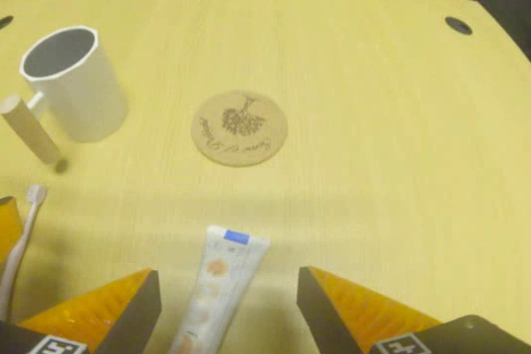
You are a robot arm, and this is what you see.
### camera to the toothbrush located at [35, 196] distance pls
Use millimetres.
approximately 256 mm

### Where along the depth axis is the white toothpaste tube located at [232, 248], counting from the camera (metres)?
approximately 0.221 m

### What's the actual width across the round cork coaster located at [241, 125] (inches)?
approximately 3.7 in

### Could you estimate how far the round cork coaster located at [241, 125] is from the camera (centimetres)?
approximately 31.5 cm

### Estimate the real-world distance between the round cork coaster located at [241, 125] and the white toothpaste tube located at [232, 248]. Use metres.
approximately 0.142 m

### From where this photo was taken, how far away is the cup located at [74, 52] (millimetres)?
approximately 271 mm

